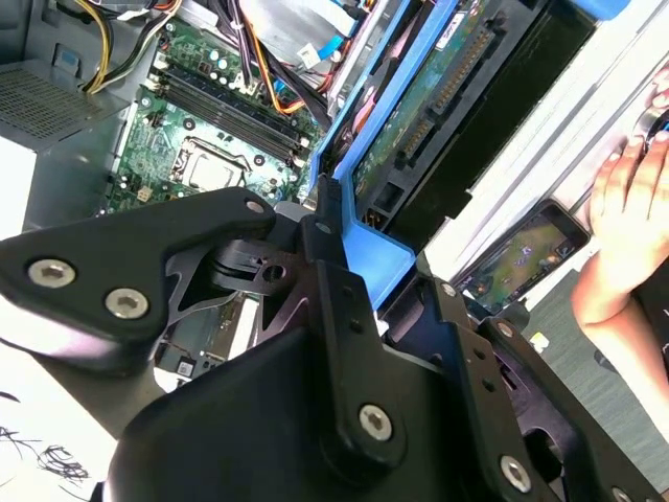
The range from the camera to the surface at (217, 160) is forty-one centimetres.
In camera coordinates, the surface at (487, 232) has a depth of forty-eight centimetres.
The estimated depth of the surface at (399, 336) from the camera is thirteen centimetres.
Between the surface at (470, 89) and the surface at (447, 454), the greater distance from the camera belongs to the surface at (470, 89).
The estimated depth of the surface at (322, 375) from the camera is seven centimetres.
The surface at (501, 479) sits seven centimetres from the camera.
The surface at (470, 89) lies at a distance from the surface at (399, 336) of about seven centimetres.
